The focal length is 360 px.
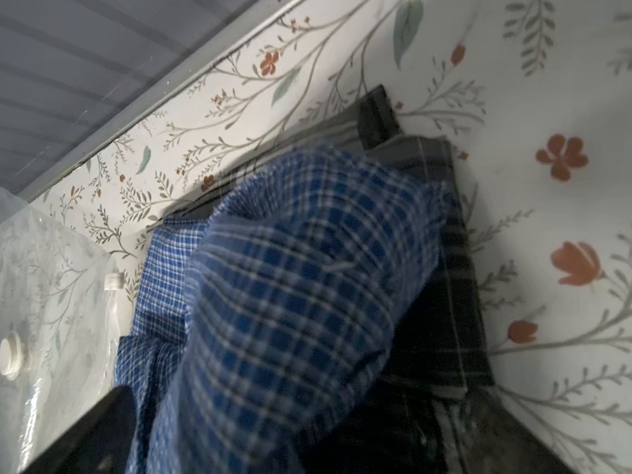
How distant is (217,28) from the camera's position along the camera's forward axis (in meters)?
0.27

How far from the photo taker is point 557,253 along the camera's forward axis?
5.71 inches

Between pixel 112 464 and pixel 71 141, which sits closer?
pixel 112 464

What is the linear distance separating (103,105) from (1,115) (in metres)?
0.10

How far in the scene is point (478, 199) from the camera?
16.1cm

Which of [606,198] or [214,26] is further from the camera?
[214,26]

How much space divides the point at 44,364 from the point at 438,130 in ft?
1.53

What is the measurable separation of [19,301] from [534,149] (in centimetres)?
57.3

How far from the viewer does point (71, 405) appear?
363mm

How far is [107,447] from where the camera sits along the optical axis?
0.270 ft

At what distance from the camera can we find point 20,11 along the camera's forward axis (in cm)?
22.8

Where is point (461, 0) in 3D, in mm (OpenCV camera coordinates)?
(70, -107, 166)

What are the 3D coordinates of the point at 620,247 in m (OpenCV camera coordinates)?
(0.110, 0.003, 0.135)

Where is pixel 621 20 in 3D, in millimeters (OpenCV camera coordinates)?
(116, -77, 134)

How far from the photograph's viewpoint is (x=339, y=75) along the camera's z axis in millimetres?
205

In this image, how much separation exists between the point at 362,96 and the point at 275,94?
0.218ft

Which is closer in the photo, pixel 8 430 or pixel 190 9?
pixel 190 9

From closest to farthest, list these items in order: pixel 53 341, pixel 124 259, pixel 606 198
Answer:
pixel 606 198
pixel 124 259
pixel 53 341

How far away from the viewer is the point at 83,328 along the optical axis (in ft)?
1.19

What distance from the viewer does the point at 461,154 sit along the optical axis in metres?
0.17

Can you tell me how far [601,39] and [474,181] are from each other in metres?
0.07

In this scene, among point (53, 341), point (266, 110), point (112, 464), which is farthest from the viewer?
point (53, 341)

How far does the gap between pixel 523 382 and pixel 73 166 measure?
0.47 meters
